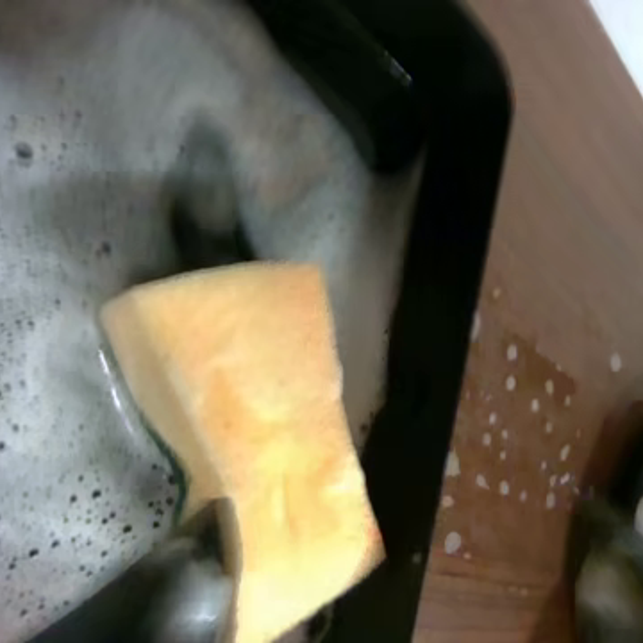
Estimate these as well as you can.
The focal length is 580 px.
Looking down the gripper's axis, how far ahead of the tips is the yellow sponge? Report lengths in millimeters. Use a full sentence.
The along-axis distance from the fingertips to the yellow sponge works out to 47 mm.
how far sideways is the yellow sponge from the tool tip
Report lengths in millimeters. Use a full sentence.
The side offset from the fingertips to the yellow sponge works out to 37 mm to the left.
